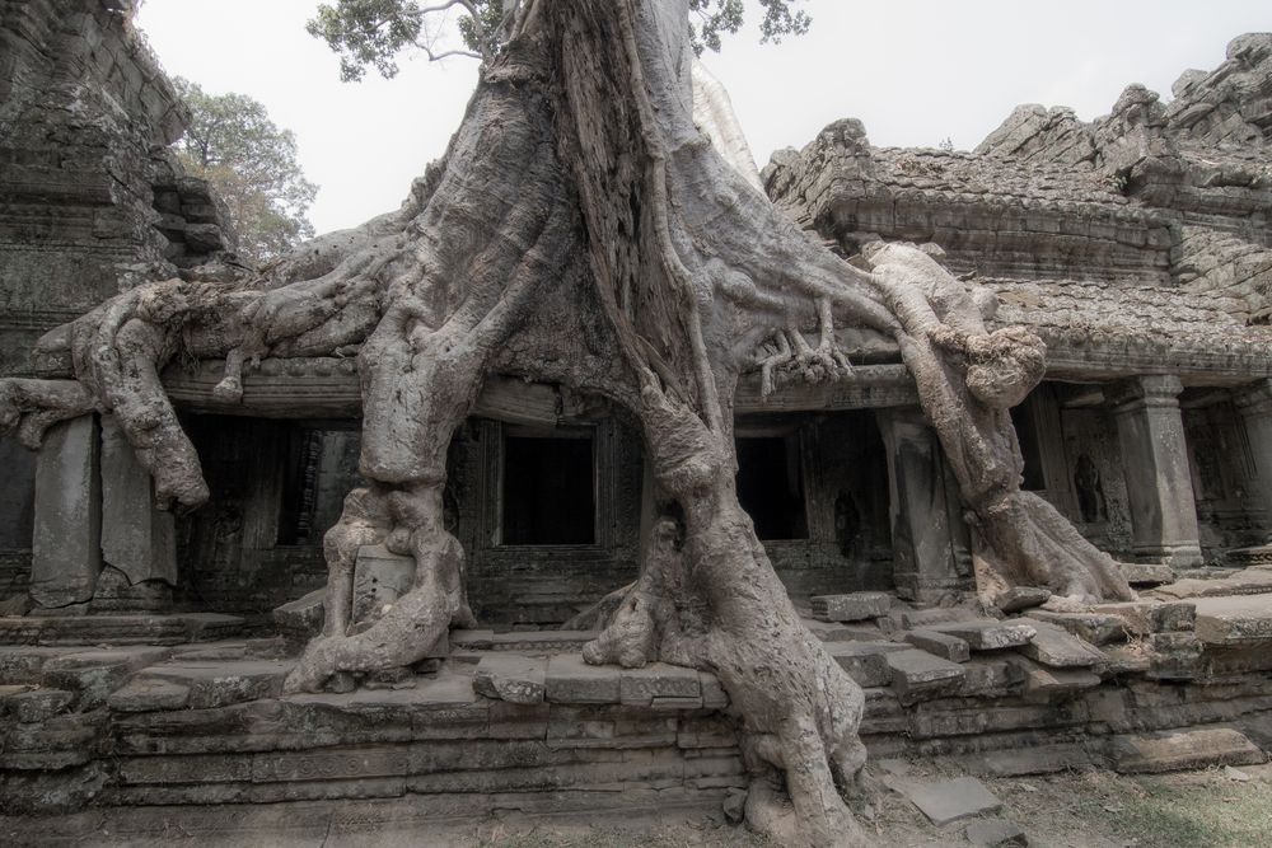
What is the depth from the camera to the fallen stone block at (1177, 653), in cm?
409.8
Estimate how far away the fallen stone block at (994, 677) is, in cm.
393.6
